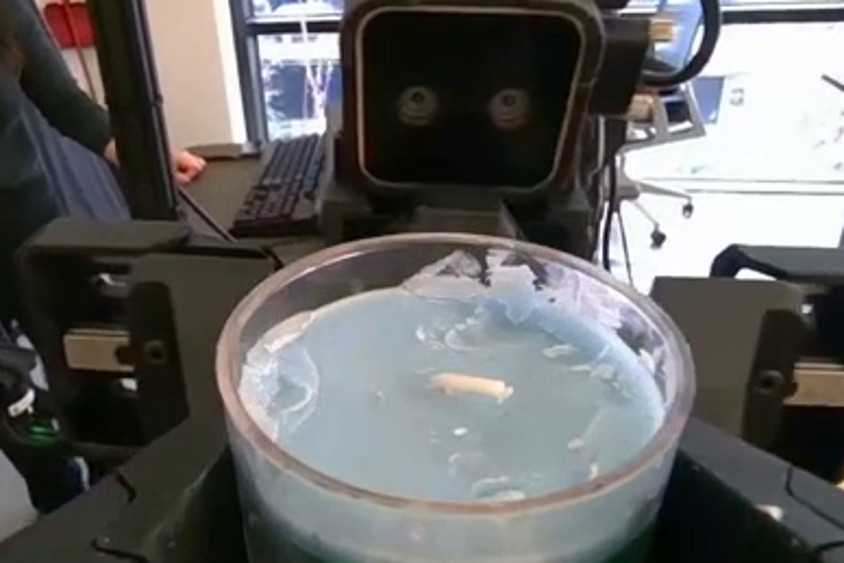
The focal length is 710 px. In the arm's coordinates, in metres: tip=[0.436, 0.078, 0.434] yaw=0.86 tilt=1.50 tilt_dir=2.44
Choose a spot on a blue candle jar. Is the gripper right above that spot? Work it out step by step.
Blue candle jar: pixel (457, 381)
Where the gripper would land: (440, 407)
Gap right in the image: about 0.000 m
Gap up in the image: about -0.023 m (measured in the arm's xy plane; from this camera angle, the point appears above the landing spot)
Image right, in the arm's axes = (cos(yaw), sin(yaw)) = (cos(0.86), sin(0.86)) = (0.652, 0.758)
Image up, in the arm's axes = (-sin(yaw), cos(yaw)) = (-0.758, 0.652)
Move = gap right * image right + gap up * image up = 0.000 * (0.652, 0.758) + (-0.023) * (-0.758, 0.652) = (0.017, -0.015) m
Goal = tip + move = (0.436, 0.078) + (0.017, -0.015) = (0.453, 0.063) m
Distance to move = sqrt(0.017^2 + (-0.015)^2) = 0.023 m
Lined up (within 0.02 m)? 0.023 >= 0.02, so no
